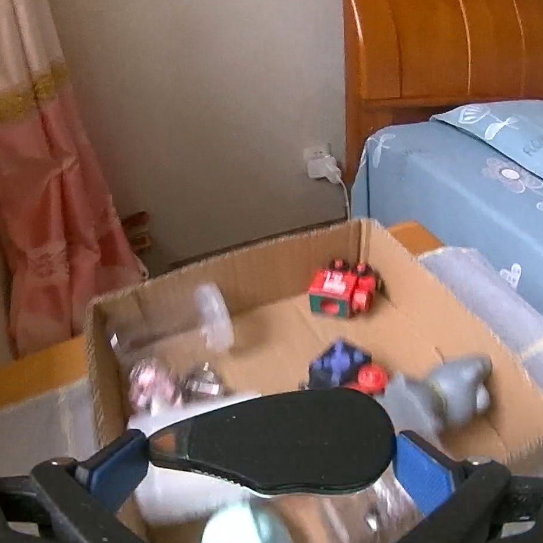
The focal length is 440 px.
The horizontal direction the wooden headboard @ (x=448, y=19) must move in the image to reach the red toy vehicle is left.
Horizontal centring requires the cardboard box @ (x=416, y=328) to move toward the left.
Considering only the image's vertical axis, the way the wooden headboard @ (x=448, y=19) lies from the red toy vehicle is up.
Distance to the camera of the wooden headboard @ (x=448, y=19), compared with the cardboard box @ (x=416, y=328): farther.
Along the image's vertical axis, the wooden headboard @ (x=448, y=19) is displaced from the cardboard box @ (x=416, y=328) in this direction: up.
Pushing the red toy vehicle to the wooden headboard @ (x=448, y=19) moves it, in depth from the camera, farther
